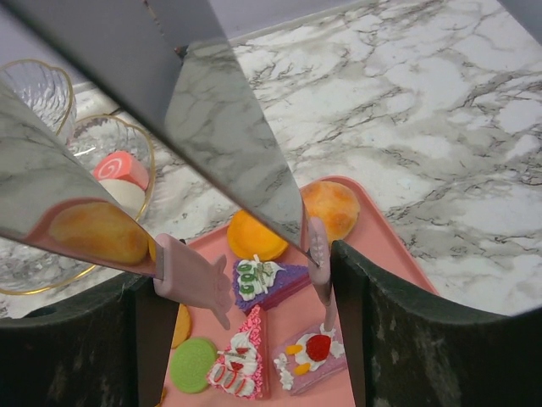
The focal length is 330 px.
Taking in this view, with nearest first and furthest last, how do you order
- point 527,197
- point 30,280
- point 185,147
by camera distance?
point 185,147
point 527,197
point 30,280

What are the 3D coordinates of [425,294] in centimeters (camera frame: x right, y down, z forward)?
(3.9, 2.3, 8.4)

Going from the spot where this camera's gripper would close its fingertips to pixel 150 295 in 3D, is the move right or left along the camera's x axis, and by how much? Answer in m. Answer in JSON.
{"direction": "left", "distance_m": 0.031}

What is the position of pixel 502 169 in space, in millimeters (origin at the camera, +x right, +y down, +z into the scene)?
(229, -37, 329)

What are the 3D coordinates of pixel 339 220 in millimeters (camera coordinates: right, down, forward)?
(59, 13, 301)

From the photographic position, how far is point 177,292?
0.357ft

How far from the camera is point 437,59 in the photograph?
0.417 m

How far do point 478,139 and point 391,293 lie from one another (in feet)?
1.112

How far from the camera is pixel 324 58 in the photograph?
46.2cm

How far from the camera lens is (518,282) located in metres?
0.278

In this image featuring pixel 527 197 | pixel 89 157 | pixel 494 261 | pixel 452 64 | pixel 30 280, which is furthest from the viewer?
pixel 89 157

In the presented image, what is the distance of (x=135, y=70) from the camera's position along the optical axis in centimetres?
5.4

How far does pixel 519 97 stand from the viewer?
0.365 meters

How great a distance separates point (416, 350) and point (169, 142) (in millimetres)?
59

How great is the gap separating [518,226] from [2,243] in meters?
0.584

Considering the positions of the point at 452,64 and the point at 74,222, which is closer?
the point at 74,222

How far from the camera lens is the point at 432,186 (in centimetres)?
33.6

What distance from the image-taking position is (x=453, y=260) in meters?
0.297

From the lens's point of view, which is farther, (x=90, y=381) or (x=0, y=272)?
(x=0, y=272)

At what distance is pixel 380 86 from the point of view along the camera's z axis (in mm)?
415

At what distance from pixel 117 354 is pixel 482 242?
317 millimetres

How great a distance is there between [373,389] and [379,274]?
3.1 cm

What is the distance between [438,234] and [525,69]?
0.242m

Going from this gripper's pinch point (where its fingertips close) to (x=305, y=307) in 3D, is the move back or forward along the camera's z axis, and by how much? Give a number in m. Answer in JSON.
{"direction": "forward", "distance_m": 0.152}

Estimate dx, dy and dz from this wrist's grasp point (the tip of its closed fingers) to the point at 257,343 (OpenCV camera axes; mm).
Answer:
(-7, 90, 115)

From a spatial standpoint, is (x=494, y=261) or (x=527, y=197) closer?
(x=494, y=261)

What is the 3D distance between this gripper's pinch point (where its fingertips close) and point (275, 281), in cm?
14.5
